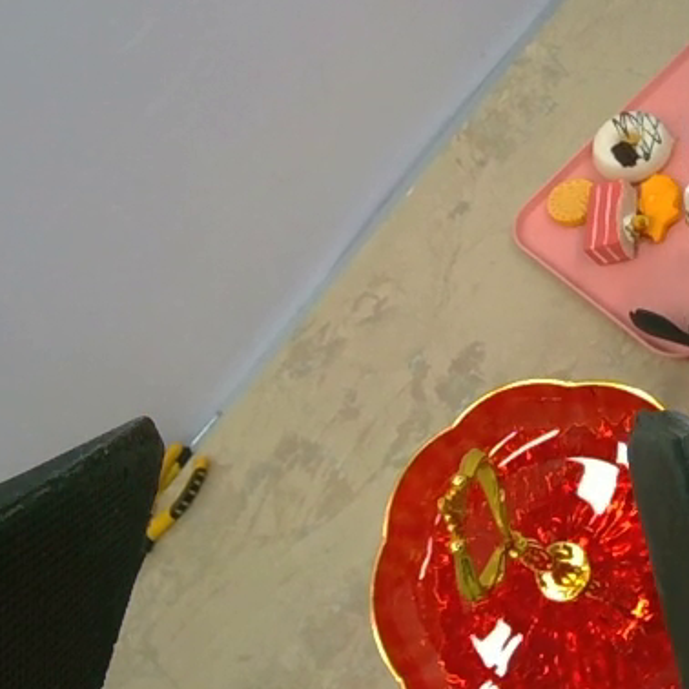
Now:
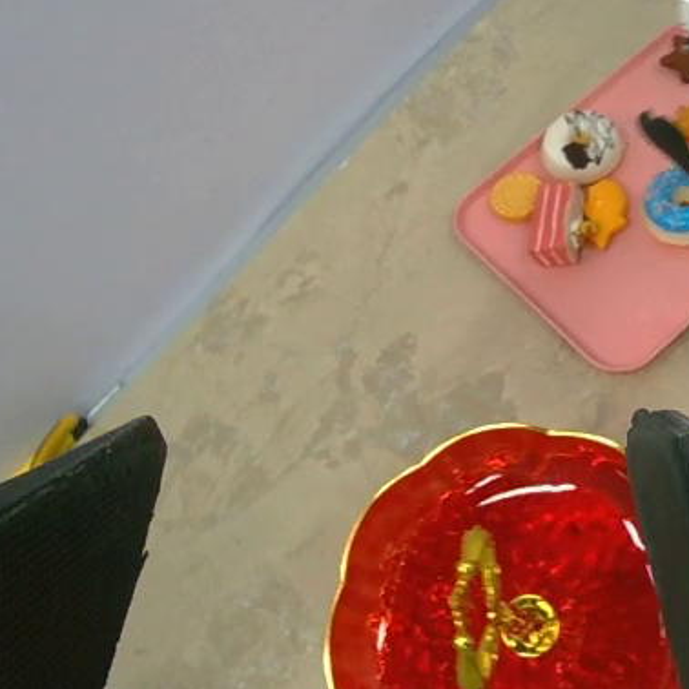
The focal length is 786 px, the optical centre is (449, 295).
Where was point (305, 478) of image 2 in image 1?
[386, 486]
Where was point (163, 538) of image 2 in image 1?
[258, 551]
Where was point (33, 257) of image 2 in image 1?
[131, 297]
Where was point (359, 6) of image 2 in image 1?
[411, 43]
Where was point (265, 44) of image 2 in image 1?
[324, 87]
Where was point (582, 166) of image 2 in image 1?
[631, 164]
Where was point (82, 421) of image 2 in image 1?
[186, 450]
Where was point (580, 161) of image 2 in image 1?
[629, 159]
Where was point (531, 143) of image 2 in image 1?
[583, 149]
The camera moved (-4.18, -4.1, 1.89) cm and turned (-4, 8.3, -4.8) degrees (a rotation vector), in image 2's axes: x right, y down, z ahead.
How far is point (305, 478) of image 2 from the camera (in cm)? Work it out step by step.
Same point in image 1: (386, 486)
Lens distortion: small
Without the rotation = (386, 486) rotated by (4, -8.3, 4.8) degrees = (257, 422)
Disparity in y = 422 - 478 = -56 px
Pixels from centre = 422 - 295 = 127 px
Depth = (focal length × move down - pixels from centre × move ahead) / disparity = (786 × (-4.1) - 127 × 1.89) / (-56) = (-3222.6 - 240.03) / (-56) = -3462.63 / (-56) = 61.8 cm
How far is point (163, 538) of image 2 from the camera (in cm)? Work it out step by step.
Same point in image 1: (258, 551)
Lens distortion: small
Without the rotation = (258, 551) rotated by (4, -8.3, 4.8) degrees = (118, 480)
Disparity in y = 480 - 538 = -58 px
Pixels from centre = 480 - 295 = 185 px
Depth = (focal length × move down - pixels from centre × move ahead) / disparity = (786 × (-4.1) - 185 × 1.89) / (-58) = (-3222.6 - 349.65) / (-58) = -3572.25 / (-58) = 61.6 cm
